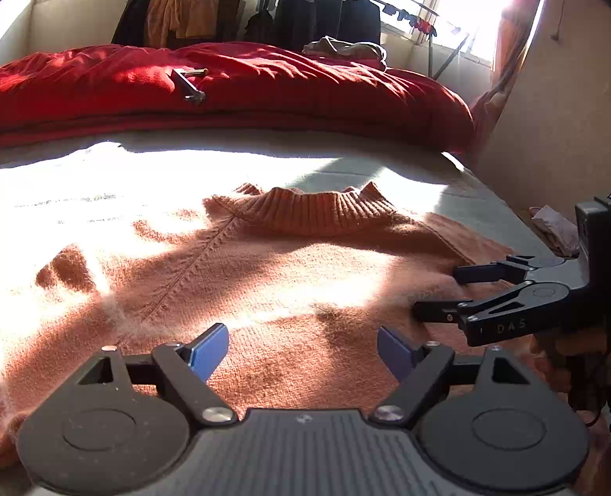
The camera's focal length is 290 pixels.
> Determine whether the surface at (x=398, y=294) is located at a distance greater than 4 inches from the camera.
yes
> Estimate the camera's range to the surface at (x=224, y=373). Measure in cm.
approx. 14.3 centimeters
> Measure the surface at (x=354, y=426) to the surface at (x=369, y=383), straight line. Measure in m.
approx. 0.115 meters
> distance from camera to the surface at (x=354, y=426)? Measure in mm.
approx. 54 millimeters
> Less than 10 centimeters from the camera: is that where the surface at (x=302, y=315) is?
no
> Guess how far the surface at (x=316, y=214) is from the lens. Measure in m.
approx. 0.273 meters
